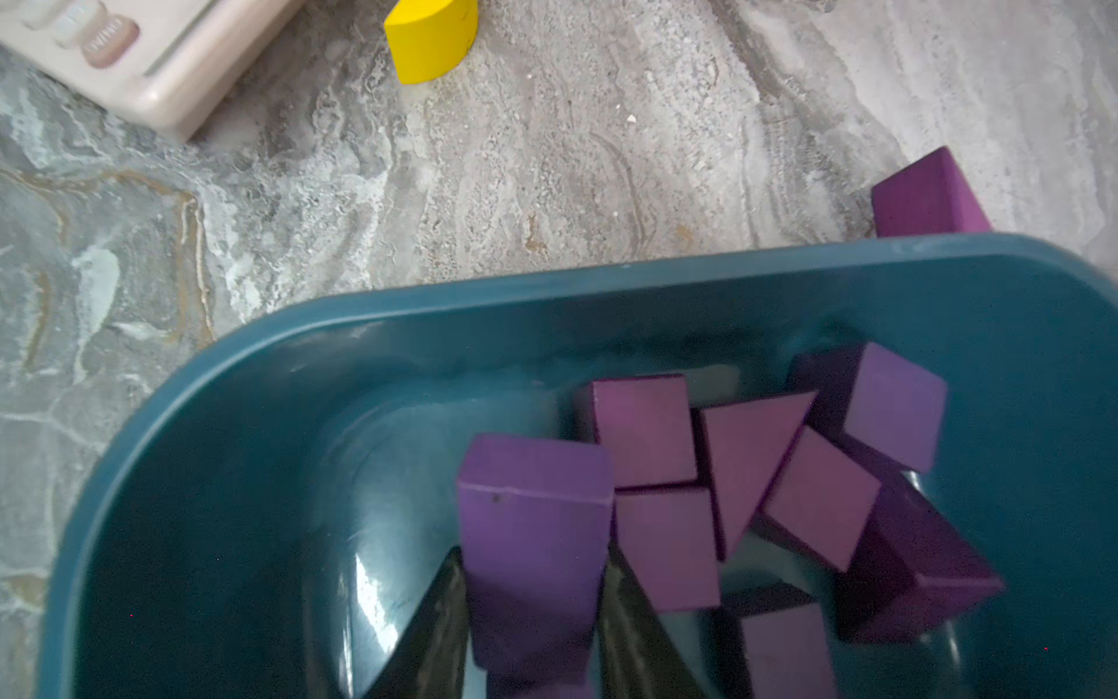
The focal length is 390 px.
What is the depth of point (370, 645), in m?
0.124
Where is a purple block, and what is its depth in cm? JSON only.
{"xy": [533, 486], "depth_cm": 7.5}
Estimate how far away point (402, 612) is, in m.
0.126
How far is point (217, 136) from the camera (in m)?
0.146
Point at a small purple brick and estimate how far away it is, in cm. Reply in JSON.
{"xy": [665, 520], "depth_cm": 11.0}
